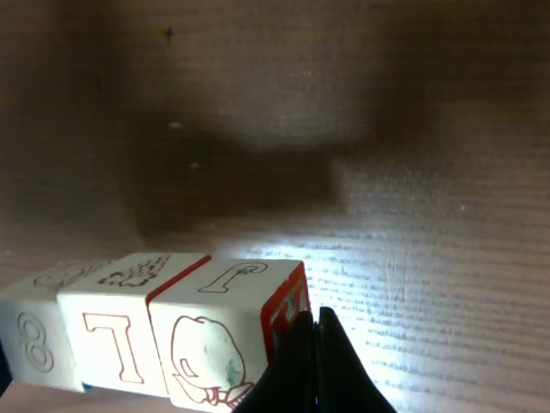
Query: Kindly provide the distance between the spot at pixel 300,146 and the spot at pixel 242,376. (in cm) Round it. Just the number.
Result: 9
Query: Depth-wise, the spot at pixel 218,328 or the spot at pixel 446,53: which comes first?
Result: spot at pixel 218,328
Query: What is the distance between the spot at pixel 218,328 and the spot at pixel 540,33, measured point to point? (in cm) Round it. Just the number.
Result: 13
